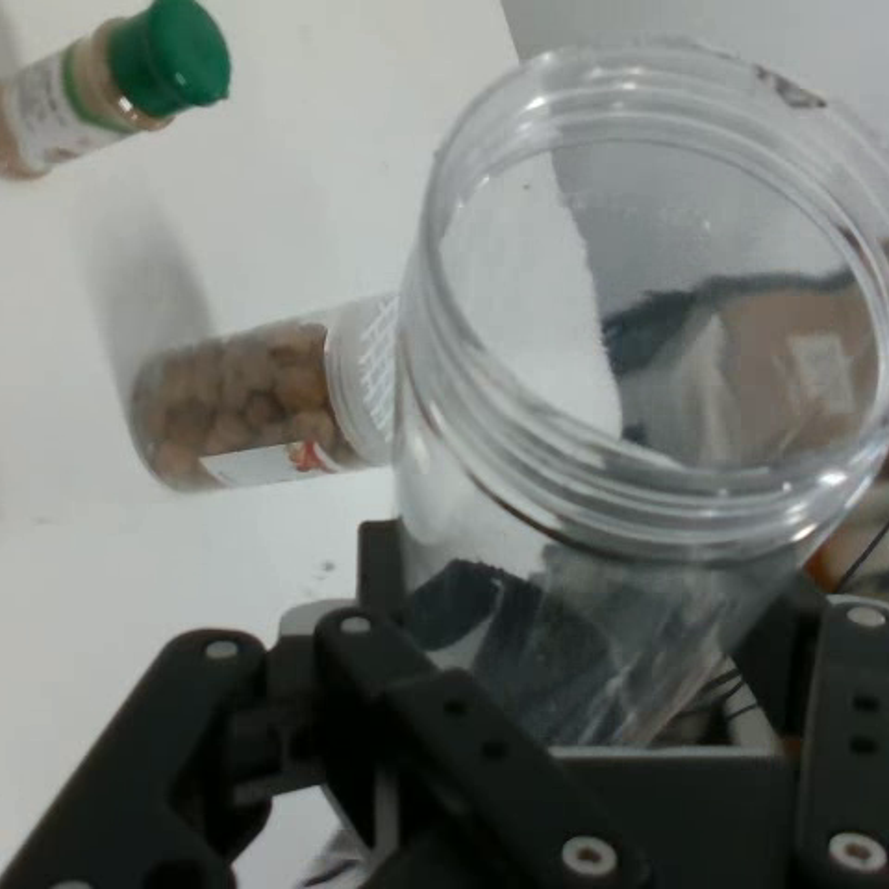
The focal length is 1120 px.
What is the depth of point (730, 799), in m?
0.111
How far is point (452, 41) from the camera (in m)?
0.732
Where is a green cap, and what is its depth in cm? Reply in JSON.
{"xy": [169, 54], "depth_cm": 36.3}
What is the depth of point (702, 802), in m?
0.110
